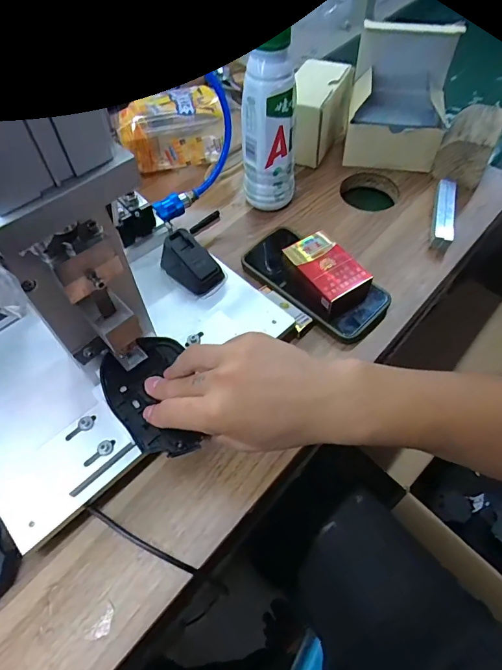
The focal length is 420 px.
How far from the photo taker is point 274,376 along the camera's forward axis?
0.272 m

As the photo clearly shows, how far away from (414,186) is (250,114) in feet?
0.824

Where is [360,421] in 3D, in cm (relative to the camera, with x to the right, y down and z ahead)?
(7.3, 5.7, 27.8)

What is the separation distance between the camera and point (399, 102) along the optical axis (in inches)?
20.82

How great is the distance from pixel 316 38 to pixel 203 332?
73.1 cm

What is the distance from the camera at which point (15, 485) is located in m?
0.338

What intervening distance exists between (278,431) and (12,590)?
0.248 metres

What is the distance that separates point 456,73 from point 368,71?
0.348 metres

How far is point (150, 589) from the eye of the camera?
1.045ft

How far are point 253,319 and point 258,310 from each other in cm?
1.5

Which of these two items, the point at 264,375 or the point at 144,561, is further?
the point at 144,561

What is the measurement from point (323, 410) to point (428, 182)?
430 millimetres

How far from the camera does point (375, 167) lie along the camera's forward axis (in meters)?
0.576

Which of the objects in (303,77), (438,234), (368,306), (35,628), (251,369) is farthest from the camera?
(303,77)

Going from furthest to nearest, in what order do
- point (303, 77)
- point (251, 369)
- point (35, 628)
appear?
point (303, 77), point (35, 628), point (251, 369)

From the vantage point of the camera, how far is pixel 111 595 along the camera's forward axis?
31.8 cm

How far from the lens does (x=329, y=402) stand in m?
0.275

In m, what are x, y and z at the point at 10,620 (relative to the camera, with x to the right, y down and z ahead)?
(-0.178, 0.211, 0.308)

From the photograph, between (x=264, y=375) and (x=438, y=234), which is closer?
(x=264, y=375)

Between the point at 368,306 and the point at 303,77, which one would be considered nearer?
the point at 368,306

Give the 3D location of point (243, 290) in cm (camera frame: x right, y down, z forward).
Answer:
(-0.8, -4.7, 43.7)

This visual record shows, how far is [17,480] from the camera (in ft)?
1.116

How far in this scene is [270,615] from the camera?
84.6 centimetres
